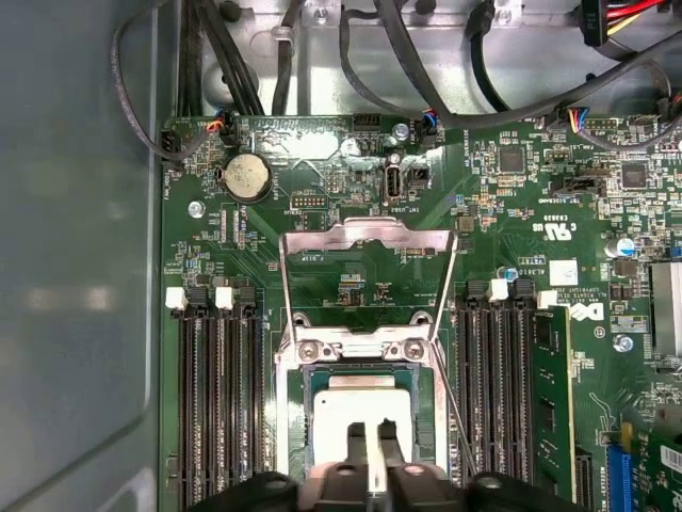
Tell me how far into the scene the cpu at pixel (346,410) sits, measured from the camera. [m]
Around 0.181m.

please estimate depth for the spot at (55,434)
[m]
It's roughly 0.123m from the lens.

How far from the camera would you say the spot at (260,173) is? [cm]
About 18.9cm from the camera.

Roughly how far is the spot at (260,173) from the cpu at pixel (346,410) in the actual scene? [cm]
Estimated: 11.0cm.

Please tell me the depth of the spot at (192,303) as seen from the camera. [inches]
I'd say 6.9in.

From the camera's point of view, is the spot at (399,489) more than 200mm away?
No

